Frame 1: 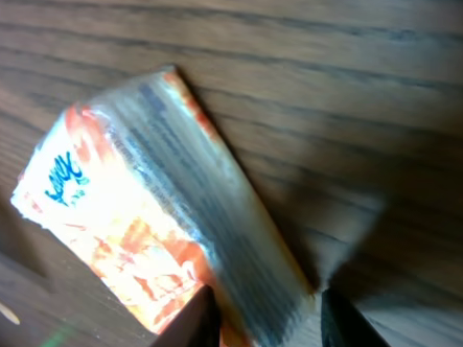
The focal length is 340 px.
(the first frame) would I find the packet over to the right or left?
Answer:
left
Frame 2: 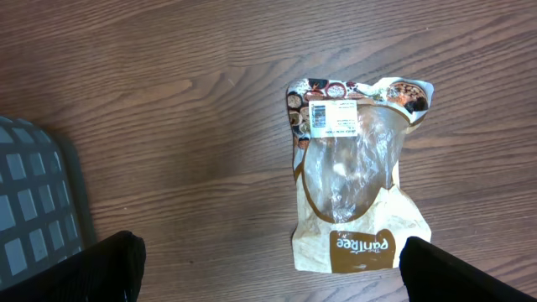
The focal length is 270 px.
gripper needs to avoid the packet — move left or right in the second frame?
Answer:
left
